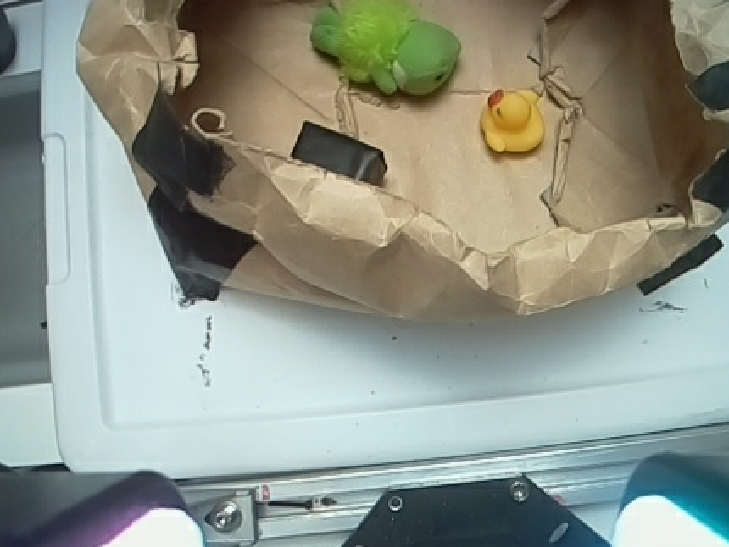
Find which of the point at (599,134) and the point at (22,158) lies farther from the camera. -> the point at (22,158)
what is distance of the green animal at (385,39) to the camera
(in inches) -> 11.8 in
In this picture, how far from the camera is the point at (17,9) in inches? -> 14.7 in
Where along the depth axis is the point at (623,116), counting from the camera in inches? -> 12.1 in
